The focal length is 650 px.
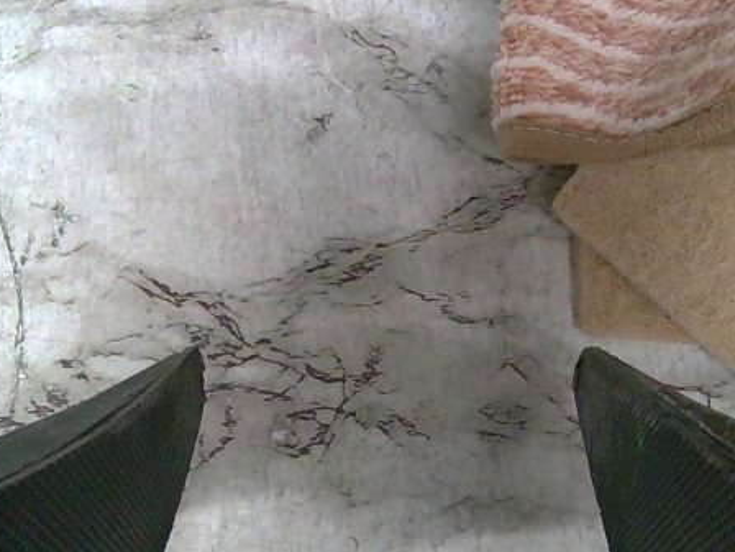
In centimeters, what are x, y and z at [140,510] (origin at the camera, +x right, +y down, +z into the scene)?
(-4.0, 4.1, 11.3)

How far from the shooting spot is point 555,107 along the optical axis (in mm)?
148

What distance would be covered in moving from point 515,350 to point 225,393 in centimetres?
8.3

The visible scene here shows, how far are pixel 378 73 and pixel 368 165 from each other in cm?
3.2

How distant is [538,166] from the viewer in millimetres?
199

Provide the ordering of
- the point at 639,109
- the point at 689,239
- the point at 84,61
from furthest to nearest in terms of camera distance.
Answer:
the point at 84,61 → the point at 689,239 → the point at 639,109

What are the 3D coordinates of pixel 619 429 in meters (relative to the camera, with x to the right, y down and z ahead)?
(0.046, 0.028, 0.116)

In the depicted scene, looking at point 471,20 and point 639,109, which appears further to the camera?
point 471,20

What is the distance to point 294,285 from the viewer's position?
188 millimetres

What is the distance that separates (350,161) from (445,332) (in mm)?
60

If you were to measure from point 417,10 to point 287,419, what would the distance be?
0.138 meters

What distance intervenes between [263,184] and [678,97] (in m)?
0.117

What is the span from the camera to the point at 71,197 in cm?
19.6

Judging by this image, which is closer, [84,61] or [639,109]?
[639,109]

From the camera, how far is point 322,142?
20.1 cm

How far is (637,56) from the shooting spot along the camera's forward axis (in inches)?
6.03

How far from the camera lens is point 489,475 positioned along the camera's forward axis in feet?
0.568

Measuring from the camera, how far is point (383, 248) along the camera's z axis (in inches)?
7.53

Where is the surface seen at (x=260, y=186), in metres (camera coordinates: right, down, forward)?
(-0.032, -0.027, 0.197)

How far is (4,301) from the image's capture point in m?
0.187

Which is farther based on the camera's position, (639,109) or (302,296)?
(302,296)

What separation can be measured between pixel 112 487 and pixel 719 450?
9.1cm

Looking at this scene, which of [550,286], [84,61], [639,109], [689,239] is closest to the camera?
[639,109]
